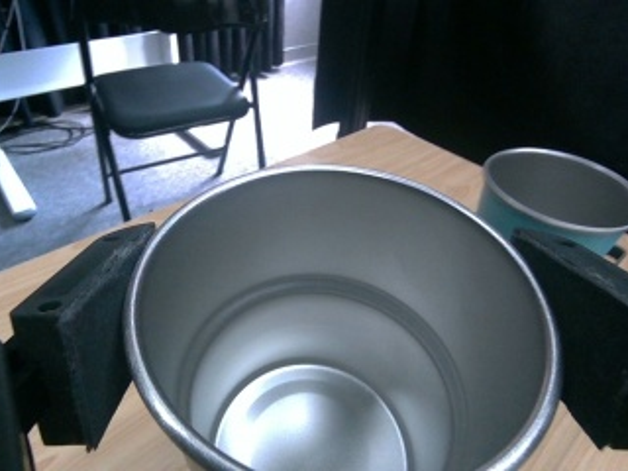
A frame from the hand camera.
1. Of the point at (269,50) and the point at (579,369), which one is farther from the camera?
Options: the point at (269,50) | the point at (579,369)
the point at (269,50)
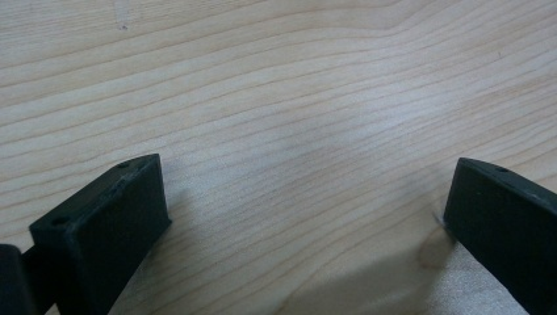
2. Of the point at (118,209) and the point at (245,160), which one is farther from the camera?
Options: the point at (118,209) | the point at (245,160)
the point at (245,160)
